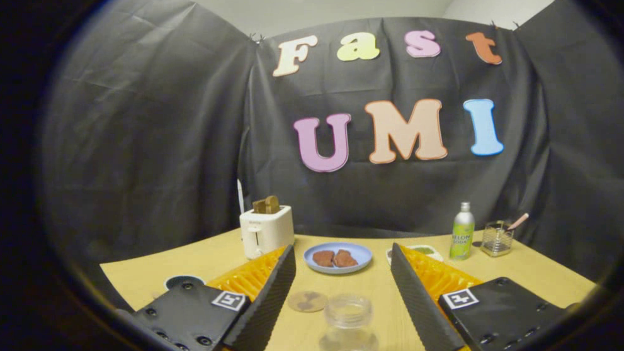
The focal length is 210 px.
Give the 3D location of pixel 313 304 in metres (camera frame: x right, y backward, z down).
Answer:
(-0.013, -0.356, 0.312)

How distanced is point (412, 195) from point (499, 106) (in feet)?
2.184

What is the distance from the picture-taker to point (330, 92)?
0.990 meters

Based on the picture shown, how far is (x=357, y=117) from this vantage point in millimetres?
923

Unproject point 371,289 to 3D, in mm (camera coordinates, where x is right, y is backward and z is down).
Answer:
(123, -393, 304)

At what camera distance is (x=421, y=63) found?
0.769 m

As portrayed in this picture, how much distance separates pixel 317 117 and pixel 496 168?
92.1 cm

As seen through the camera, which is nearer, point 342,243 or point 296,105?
point 342,243

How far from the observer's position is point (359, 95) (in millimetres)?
917

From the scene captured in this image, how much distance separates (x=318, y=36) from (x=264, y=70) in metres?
0.439

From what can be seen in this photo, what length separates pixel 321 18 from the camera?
3.697 feet

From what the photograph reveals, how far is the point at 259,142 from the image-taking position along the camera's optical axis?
1.180 m

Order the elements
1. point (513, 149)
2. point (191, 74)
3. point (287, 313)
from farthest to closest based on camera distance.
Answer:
point (191, 74)
point (513, 149)
point (287, 313)

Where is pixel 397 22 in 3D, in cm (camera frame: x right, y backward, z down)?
(44.1, -80.0, -103.8)

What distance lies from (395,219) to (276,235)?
56.4 centimetres

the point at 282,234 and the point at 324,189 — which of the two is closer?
the point at 282,234

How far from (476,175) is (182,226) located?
52.85 inches

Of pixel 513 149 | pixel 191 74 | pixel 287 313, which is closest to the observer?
pixel 287 313

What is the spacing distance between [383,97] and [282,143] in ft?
1.987

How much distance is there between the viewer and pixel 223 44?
967 millimetres

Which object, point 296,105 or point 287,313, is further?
point 296,105

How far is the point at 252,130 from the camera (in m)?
1.196

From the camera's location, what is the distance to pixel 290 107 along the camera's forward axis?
1.102 meters
